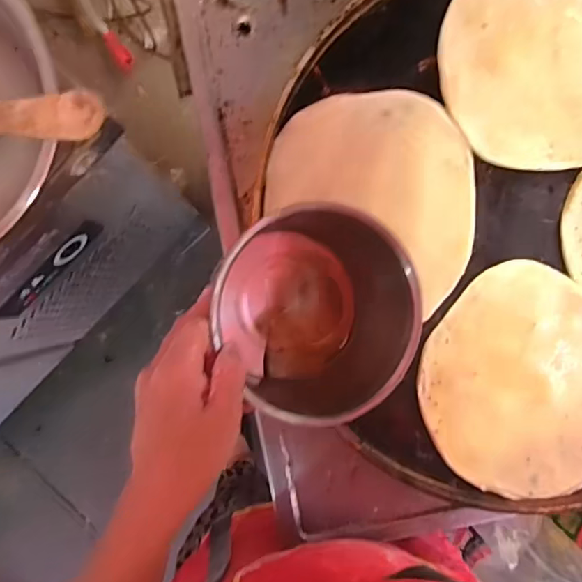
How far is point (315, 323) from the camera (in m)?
0.359
